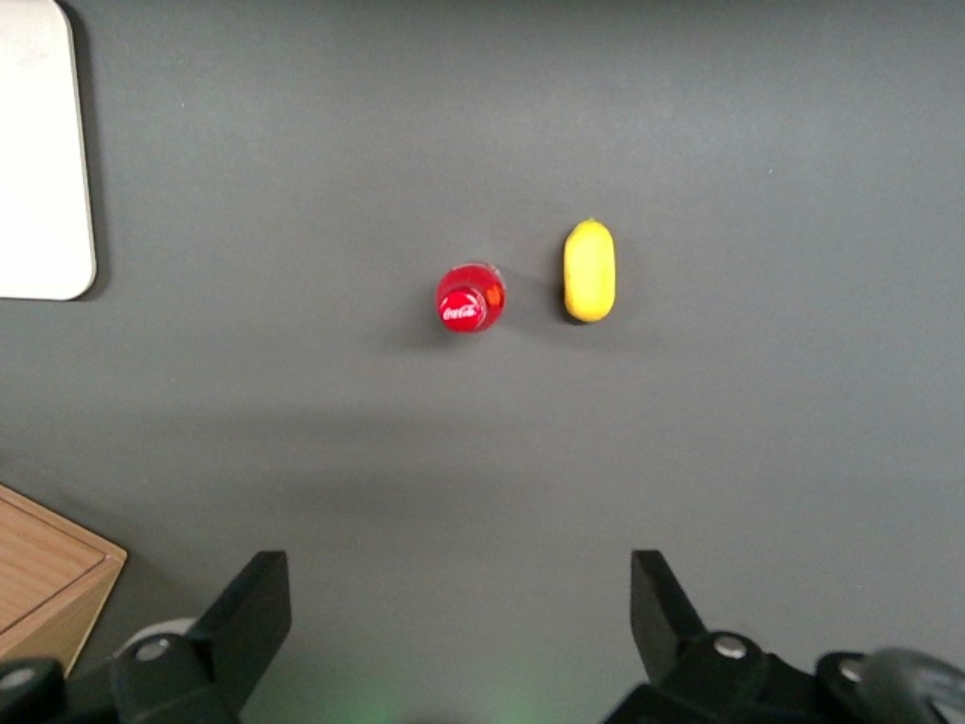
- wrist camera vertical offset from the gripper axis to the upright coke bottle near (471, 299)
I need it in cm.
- Jog 6.5 cm up.
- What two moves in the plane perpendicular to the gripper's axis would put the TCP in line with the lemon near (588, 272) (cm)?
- About 9.1 cm to the right and 8.5 cm up.
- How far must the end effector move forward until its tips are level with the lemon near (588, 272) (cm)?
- About 35.1 cm.
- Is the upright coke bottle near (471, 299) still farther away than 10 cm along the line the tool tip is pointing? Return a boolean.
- True
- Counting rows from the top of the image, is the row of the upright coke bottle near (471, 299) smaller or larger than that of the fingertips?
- The row number is smaller for the upright coke bottle near (471, 299).
